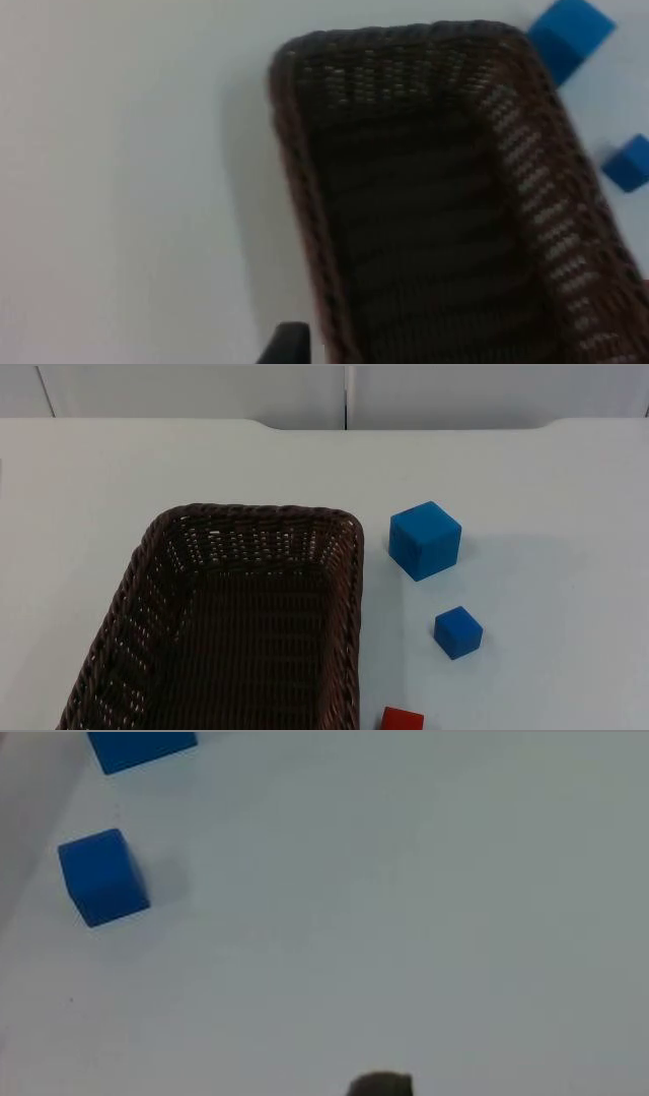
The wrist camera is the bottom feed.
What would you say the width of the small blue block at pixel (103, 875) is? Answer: 30 mm
